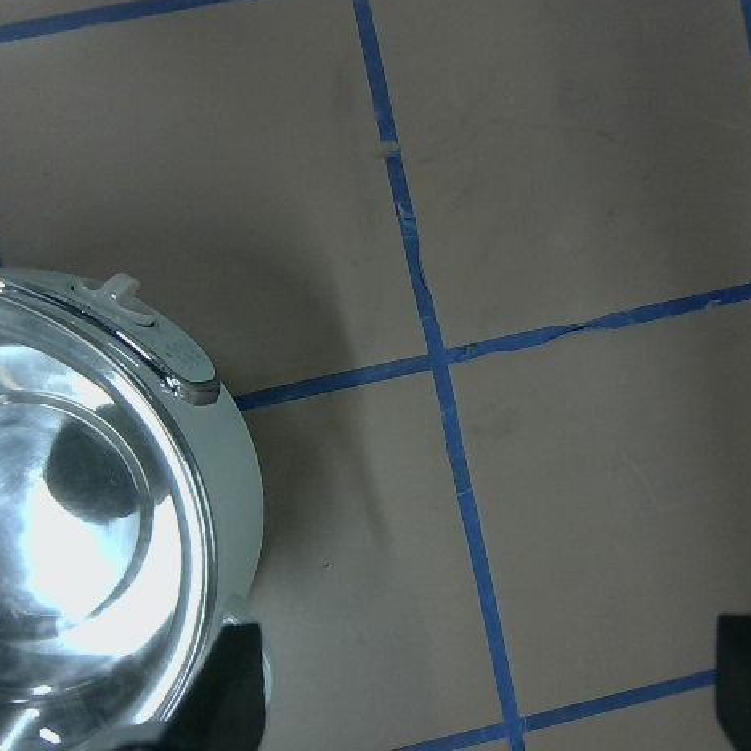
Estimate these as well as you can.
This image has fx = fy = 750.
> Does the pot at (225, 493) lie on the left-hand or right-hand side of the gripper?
left
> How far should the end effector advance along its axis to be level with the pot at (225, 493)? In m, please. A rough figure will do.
0.19 metres
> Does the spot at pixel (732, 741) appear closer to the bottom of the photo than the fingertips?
yes
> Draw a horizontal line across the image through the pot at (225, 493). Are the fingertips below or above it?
below
